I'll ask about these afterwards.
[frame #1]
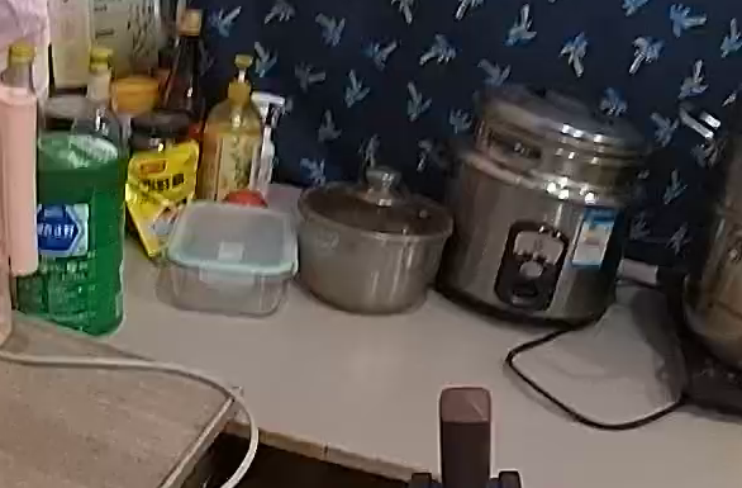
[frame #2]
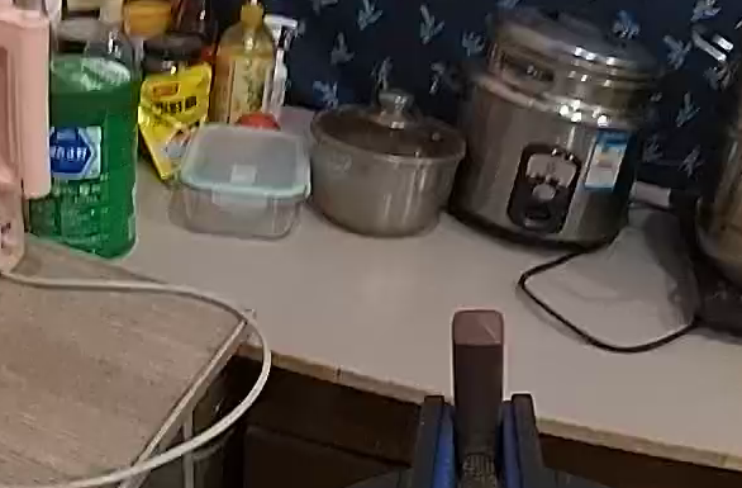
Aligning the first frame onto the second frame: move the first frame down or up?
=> Up.
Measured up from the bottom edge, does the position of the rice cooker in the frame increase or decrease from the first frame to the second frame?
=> Increase.
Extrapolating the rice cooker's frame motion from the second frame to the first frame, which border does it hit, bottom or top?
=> Bottom.
